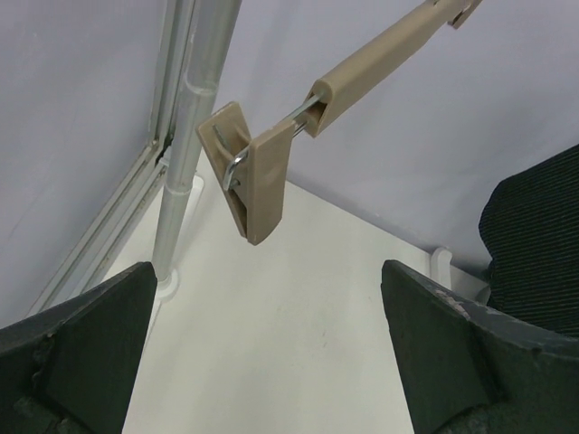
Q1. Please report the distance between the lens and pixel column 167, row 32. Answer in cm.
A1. ~50.1 cm

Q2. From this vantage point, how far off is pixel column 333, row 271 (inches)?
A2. ~26.1 in

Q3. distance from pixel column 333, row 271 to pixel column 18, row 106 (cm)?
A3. ~50.1 cm

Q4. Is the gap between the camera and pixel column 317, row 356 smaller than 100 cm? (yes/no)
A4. yes

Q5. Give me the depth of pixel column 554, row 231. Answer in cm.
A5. ~46.6 cm

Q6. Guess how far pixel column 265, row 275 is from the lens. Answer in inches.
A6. ~24.1 in

